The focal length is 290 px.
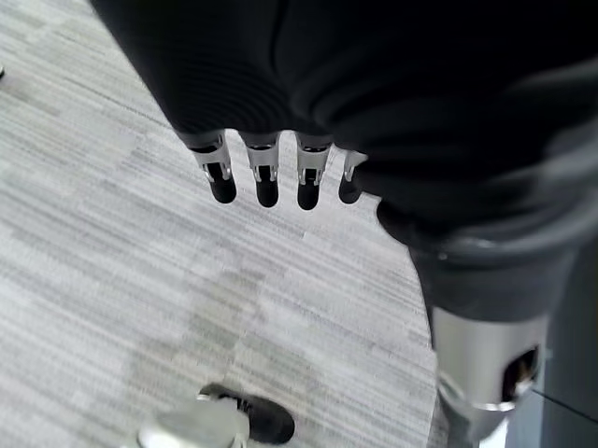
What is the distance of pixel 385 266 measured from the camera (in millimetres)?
711

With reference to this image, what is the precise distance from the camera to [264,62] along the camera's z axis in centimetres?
6.3

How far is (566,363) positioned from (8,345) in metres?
0.990

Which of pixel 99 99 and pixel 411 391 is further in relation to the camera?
pixel 99 99

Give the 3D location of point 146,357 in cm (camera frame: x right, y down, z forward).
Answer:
(-28.6, 21.1, 52.7)

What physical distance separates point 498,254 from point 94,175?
2.535 ft

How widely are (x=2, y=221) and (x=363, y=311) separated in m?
0.742

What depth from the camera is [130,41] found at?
0.218ft

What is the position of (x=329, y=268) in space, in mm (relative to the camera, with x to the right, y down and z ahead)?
(55, 64, 675)

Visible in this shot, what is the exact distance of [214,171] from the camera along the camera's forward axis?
0.164 metres

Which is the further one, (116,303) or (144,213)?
(144,213)

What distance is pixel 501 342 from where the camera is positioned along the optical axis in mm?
63

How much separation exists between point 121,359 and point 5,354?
181mm

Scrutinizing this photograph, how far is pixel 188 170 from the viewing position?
688 mm

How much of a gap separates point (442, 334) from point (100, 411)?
2.012 ft

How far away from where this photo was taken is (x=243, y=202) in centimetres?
68.9

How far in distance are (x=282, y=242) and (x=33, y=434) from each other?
1.736 feet

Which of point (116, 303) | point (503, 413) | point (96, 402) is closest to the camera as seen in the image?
point (503, 413)

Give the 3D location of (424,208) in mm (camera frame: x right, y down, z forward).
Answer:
(23, -6, 57)

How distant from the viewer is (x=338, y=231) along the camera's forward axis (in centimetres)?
71.9

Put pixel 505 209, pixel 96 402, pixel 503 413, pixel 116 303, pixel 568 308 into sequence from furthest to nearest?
pixel 568 308 > pixel 116 303 > pixel 96 402 > pixel 503 413 > pixel 505 209

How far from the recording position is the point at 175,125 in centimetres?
10.0

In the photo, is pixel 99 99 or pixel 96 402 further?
pixel 99 99
